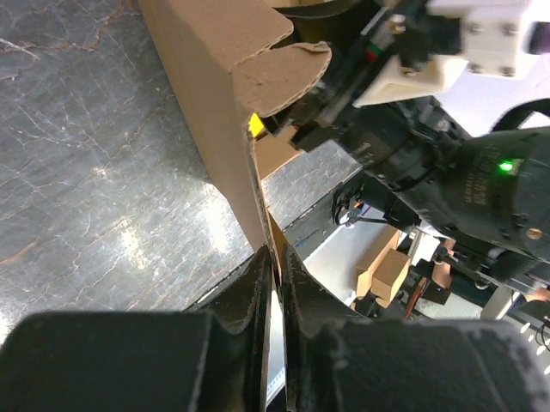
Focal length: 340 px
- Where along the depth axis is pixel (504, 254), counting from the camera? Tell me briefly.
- Depth: 21.2 cm.
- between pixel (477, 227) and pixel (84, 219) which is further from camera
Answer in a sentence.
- Pixel (84, 219) is further away.
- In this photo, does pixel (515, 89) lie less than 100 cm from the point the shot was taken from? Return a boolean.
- True
